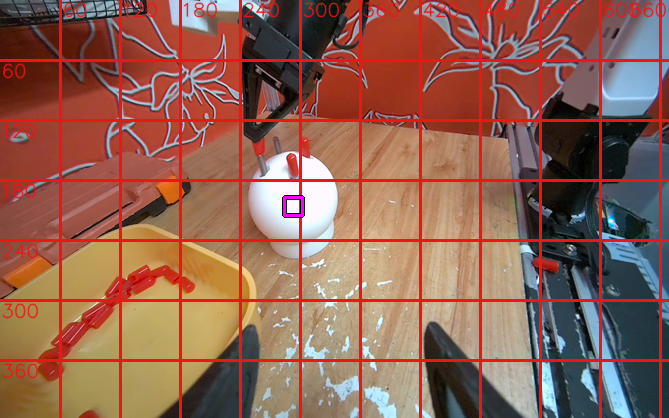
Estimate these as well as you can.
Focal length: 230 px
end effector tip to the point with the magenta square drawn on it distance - 18.3 cm.
